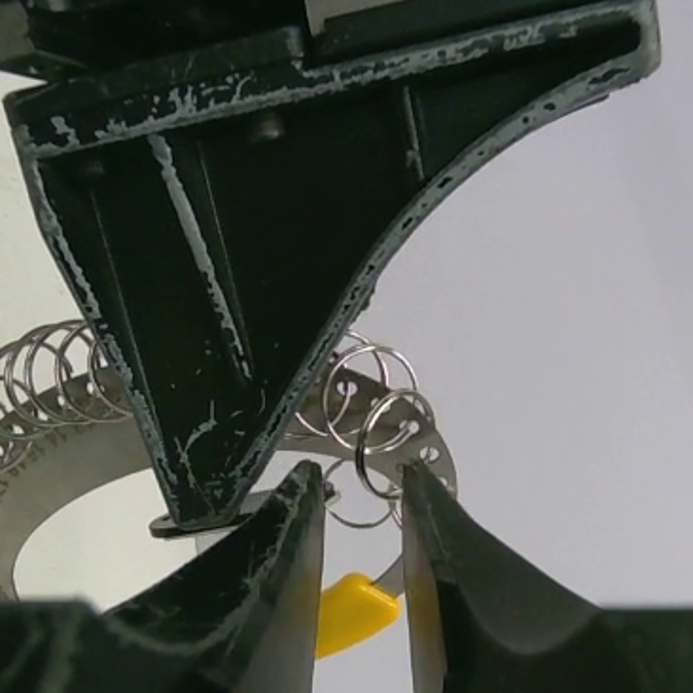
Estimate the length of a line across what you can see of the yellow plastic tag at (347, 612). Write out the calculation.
Real size ≈ 1.6 cm
Edge pixels: (330, 587), (365, 639)
Apparent size = √((365 - 330)² + (639 - 587)²) = 63 px
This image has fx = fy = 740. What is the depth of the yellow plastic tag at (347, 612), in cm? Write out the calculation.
Distance = focal length · real size / apparent size = 740 · 1.6 / 63 = 18.8 cm
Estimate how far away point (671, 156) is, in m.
0.719
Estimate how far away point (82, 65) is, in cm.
11.1
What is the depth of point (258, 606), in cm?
7.7
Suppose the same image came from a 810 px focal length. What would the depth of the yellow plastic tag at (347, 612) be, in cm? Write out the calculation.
Distance = focal length · real size / apparent size = 810 · 1.6 / 63 = 20.6 cm
